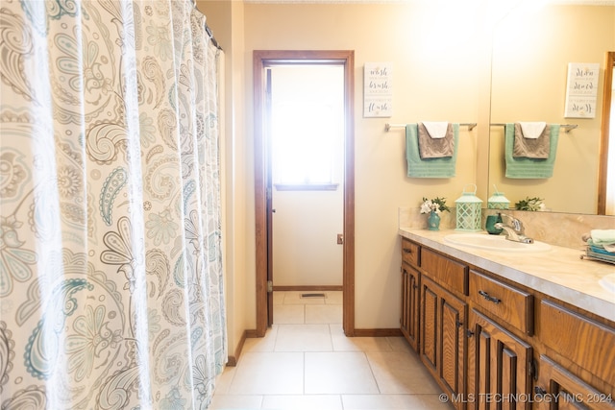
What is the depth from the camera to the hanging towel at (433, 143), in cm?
195.2
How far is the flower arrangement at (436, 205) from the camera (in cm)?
194.8
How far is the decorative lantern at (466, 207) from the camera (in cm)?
189.3
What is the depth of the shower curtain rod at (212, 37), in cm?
149.8
